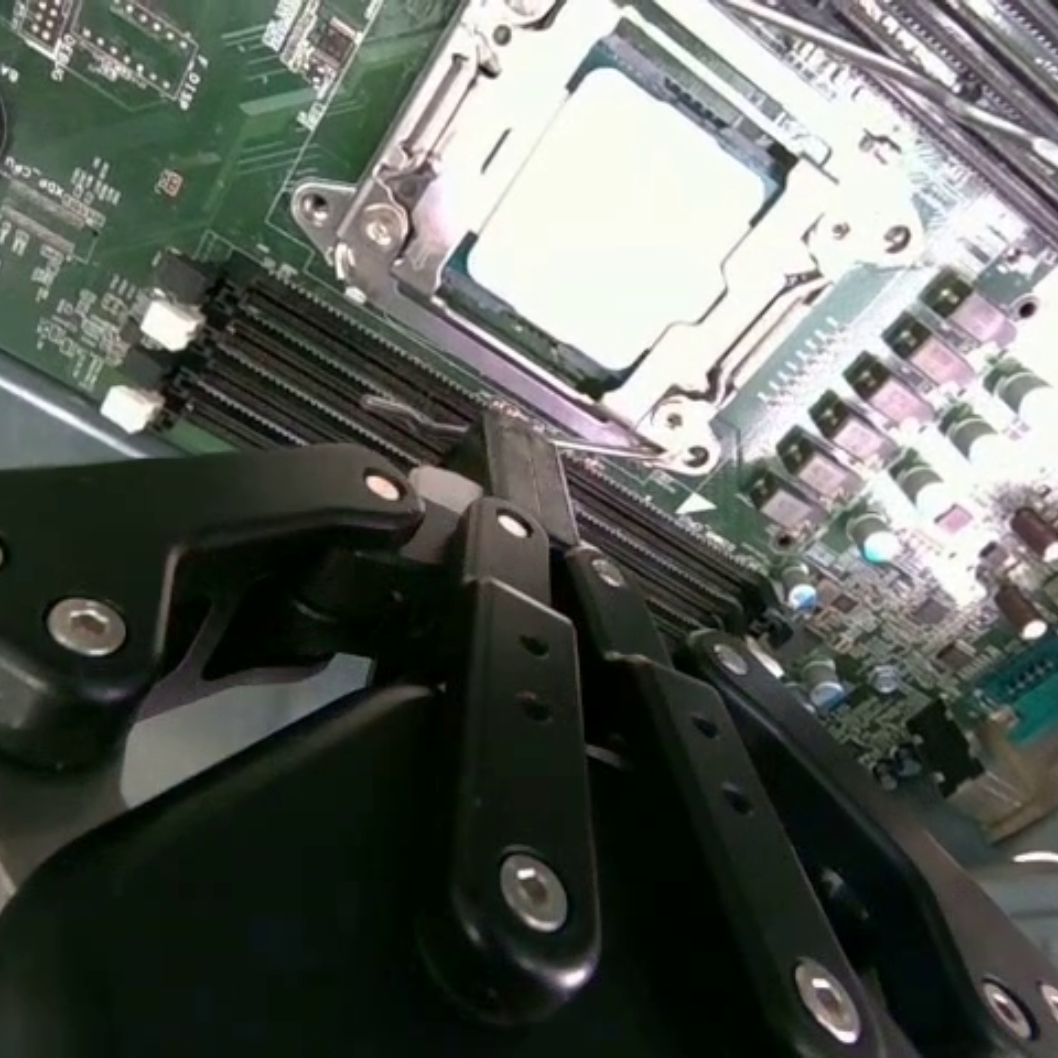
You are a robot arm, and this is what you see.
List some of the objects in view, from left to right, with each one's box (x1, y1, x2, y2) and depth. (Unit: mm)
black RAM slot: [170, 262, 769, 637]; 182 mm
small cylindrical capacitor: [778, 562, 818, 613]; 201 mm
small cylindrical capacitor: [800, 657, 846, 710]; 216 mm
small cylindrical capacitor: [846, 514, 902, 564]; 192 mm
small cylindrical capacitor: [868, 663, 902, 697]; 223 mm
small cylindrical capacitor: [897, 463, 954, 520]; 187 mm
small cylindrical capacitor: [943, 417, 1010, 469]; 179 mm
small cylindrical capacitor: [992, 584, 1049, 641]; 204 mm

